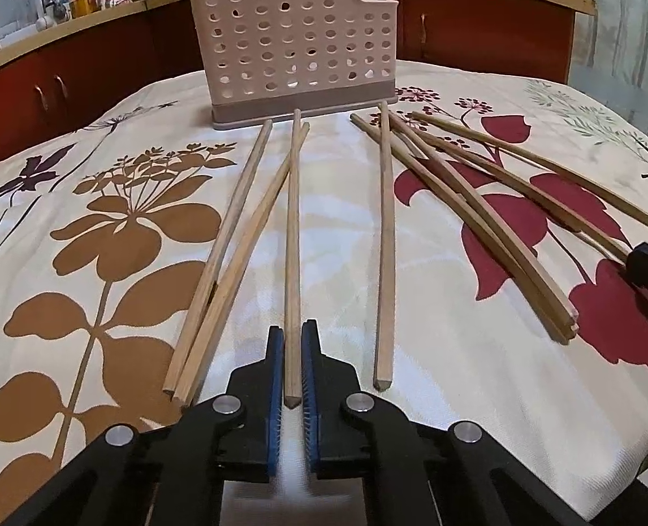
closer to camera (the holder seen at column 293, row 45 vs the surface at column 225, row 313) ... surface at column 225, row 313
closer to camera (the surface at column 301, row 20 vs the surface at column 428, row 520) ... surface at column 428, row 520
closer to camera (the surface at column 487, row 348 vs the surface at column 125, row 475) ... surface at column 125, row 475
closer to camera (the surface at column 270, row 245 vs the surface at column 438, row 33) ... surface at column 270, row 245
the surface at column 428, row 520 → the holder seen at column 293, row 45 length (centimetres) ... 30
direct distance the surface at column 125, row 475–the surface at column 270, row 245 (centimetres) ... 13
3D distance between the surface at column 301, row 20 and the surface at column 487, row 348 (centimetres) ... 27
